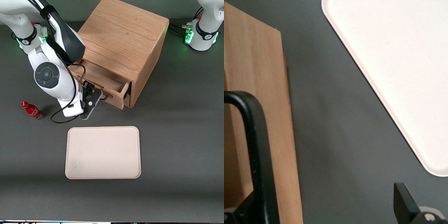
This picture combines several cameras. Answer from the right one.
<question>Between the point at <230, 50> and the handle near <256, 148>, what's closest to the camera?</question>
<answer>the handle near <256, 148></answer>
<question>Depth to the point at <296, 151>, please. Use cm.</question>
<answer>42.4 cm</answer>
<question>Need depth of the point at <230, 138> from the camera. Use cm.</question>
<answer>14.4 cm</answer>
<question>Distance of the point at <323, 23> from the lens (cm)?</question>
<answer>37.6 cm</answer>
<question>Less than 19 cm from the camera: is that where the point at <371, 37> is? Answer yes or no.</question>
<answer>no</answer>
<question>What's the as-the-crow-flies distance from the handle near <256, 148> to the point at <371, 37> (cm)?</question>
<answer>30.4 cm</answer>
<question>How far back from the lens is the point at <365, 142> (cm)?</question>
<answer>38.6 cm</answer>
